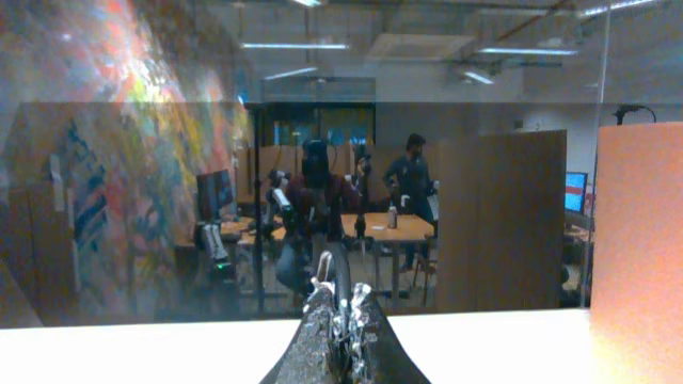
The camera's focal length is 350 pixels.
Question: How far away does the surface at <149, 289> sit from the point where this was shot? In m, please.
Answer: 0.768 meters

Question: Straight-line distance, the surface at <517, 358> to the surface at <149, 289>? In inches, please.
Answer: 31.1 inches

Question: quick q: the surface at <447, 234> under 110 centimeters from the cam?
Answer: yes

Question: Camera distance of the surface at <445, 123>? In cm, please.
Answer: 76.7 centimeters

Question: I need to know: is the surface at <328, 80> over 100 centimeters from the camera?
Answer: no

